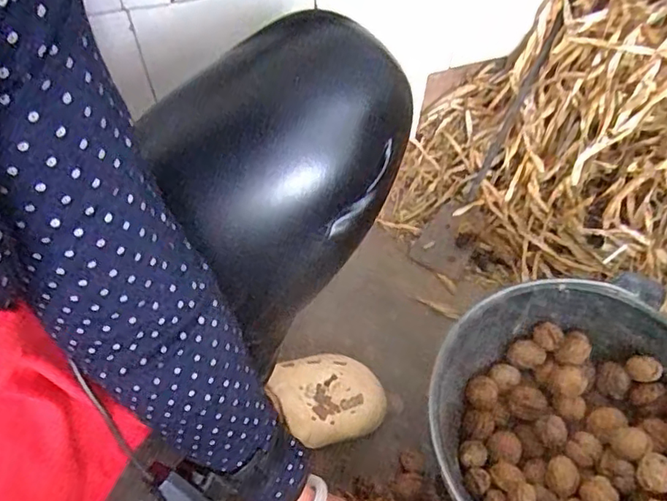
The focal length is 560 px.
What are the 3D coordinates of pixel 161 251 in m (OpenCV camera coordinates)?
(-0.097, 0.002, 0.318)

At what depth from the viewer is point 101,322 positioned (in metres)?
0.312

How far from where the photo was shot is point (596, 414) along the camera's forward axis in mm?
612

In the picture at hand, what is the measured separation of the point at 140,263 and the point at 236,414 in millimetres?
145

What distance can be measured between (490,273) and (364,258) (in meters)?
0.190

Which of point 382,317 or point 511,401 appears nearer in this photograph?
point 511,401

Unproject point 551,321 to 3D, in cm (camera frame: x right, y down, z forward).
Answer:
(25.2, 8.3, 63.1)

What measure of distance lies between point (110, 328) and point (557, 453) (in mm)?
510

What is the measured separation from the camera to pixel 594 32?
2.509 feet

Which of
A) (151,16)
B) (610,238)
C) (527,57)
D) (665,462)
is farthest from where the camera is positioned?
(527,57)

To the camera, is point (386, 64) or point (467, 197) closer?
point (386, 64)

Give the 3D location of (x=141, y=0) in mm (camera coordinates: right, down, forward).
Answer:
(-199, -258, 608)

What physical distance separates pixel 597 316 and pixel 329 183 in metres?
0.381

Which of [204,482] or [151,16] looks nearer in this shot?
[204,482]

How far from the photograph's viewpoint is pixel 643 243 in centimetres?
74.0

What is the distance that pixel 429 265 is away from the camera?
2.736ft

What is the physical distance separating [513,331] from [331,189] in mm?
338

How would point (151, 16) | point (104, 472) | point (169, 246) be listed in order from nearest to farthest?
point (169, 246), point (104, 472), point (151, 16)

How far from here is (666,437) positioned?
0.561 metres

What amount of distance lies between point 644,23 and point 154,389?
752mm

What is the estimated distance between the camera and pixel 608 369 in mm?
621

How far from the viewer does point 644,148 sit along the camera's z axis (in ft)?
2.387

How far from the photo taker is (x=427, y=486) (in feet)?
2.063
